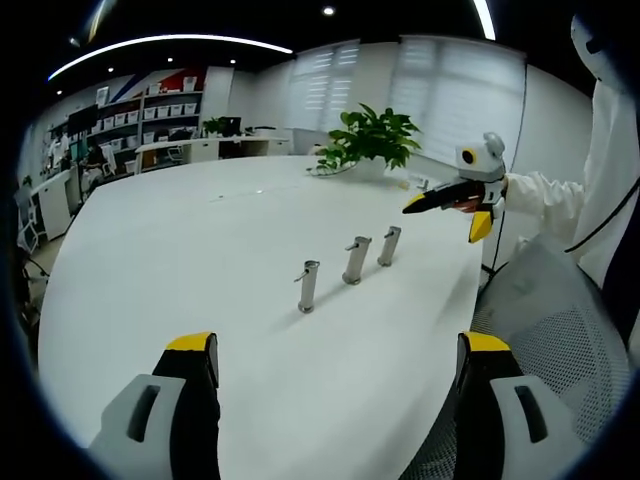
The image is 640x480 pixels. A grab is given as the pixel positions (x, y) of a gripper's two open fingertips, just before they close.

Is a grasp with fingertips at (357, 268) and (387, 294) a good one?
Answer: No

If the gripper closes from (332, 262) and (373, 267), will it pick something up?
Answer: Yes

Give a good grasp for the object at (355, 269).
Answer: [[341, 248], [372, 273]]

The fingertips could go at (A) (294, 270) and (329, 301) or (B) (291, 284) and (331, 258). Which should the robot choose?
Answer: A

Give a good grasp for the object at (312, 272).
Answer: [[298, 271], [321, 304]]

